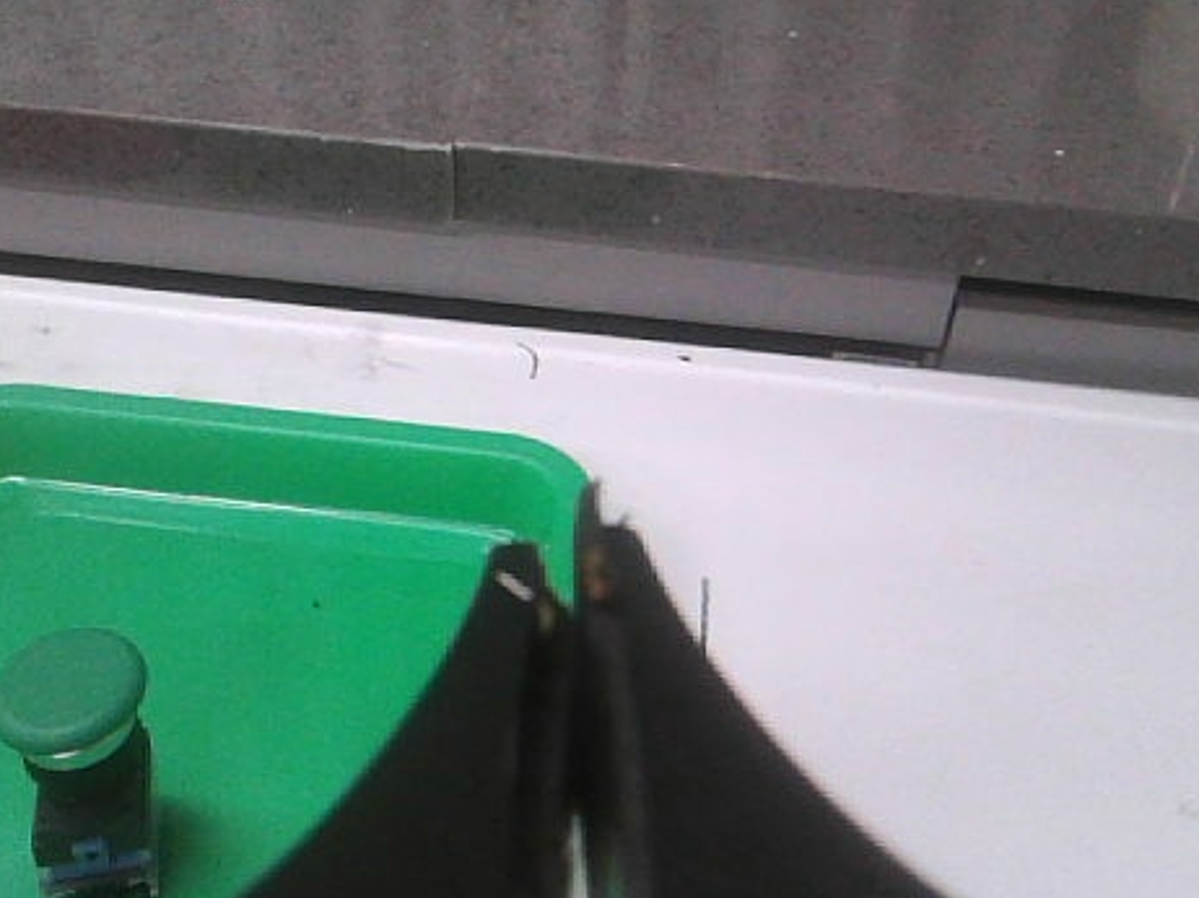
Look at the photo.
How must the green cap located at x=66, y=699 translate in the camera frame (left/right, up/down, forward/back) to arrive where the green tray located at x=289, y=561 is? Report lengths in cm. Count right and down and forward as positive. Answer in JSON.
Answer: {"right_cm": 2.6, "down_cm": -0.2, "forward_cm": 14.6}
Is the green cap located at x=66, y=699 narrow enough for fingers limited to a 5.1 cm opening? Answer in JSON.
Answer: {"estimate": true}
